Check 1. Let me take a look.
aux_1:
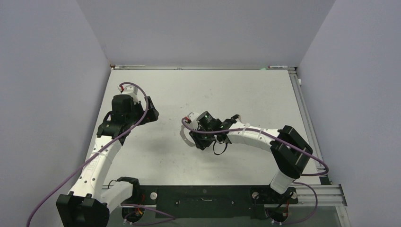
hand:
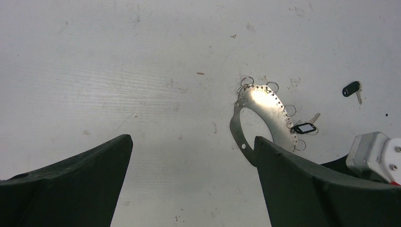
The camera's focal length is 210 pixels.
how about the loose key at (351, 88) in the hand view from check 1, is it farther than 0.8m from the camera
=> nope
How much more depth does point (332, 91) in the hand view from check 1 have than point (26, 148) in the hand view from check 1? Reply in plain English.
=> Point (332, 91) in the hand view from check 1 is farther by 0.164m.
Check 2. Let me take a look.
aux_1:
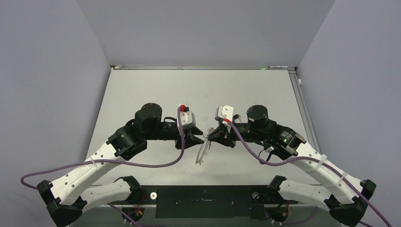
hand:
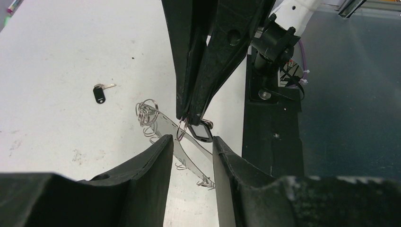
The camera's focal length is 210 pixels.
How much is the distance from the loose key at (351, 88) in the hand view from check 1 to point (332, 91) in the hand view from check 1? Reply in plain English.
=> Looks like 0.052m.
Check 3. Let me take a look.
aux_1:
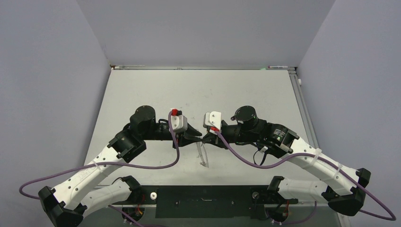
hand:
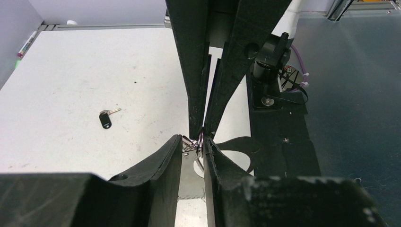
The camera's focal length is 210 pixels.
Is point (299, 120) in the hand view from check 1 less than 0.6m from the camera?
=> yep
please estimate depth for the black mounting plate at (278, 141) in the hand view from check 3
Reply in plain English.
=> The depth is 0.451m.
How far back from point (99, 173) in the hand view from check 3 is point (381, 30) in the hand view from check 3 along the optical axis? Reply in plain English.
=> 0.182m behind.
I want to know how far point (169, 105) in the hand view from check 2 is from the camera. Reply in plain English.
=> About 0.493m from the camera.
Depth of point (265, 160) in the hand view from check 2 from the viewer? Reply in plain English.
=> Point (265, 160) in the hand view from check 2 sits about 0.439m away.
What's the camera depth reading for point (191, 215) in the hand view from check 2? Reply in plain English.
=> Estimated at 0.395m.
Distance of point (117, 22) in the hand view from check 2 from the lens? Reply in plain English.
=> About 0.604m from the camera.
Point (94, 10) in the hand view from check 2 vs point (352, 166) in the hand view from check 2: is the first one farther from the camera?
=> yep
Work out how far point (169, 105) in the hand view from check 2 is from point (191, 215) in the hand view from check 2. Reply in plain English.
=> Somewhere around 0.247m.
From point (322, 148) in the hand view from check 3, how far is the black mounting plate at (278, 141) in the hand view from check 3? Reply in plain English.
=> ~0.091m
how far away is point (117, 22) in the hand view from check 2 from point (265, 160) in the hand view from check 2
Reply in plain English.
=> Somewhere around 0.560m.
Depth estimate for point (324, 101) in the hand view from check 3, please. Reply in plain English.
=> That's 0.502m.
